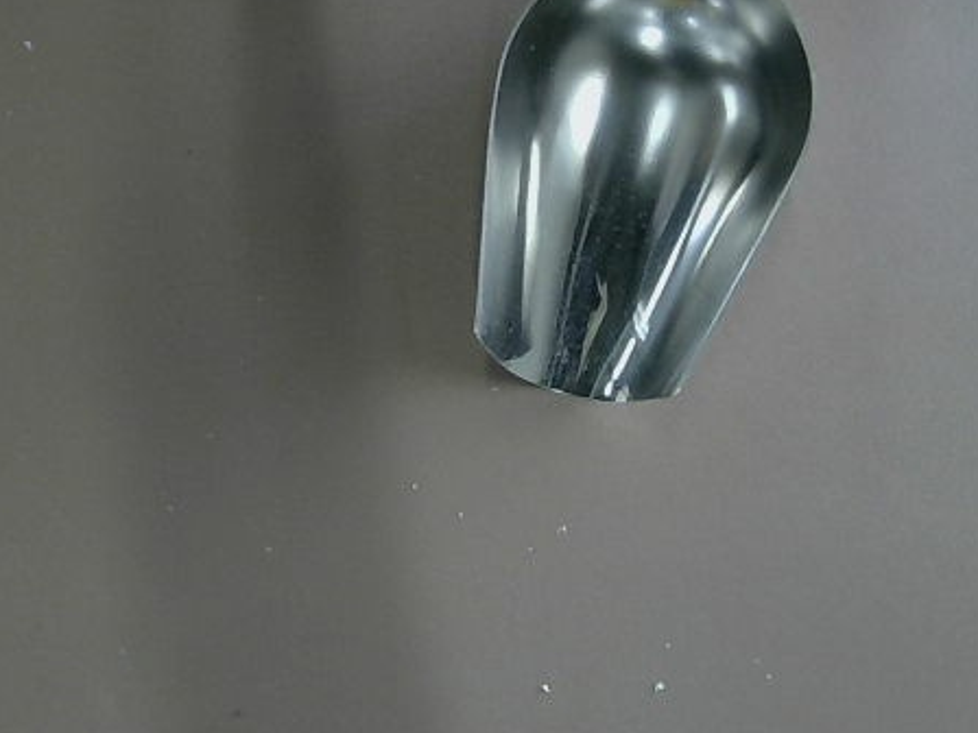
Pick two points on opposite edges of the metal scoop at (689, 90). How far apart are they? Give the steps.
Physical size ≈ 9.7 cm
Endpoints: (497, 69), (810, 104)
Size in the image = sqrt((810 - 497)^2 + (104 - 69)^2) = 315 px
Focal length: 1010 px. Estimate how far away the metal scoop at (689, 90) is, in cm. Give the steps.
Distance from the camera = focal length * physical size / size in the image = 1010 * 9.7 / 315 = 31.1 cm
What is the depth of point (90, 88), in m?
0.34
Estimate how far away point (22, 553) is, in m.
0.35
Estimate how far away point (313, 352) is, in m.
0.35
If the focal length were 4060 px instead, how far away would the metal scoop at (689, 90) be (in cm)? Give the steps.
Distance from the camera = focal length * physical size / size in the image = 4060 * 9.7 / 315 = 125.0 cm
